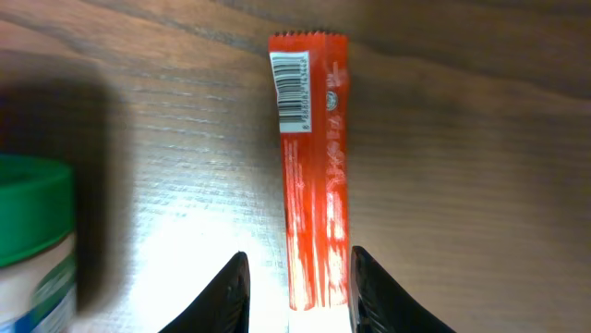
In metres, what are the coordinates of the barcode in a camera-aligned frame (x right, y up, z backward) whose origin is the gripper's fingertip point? (-0.001, 0.076, -0.029)
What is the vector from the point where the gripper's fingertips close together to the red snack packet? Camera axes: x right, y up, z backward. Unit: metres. (0.007, 0.080, -0.028)
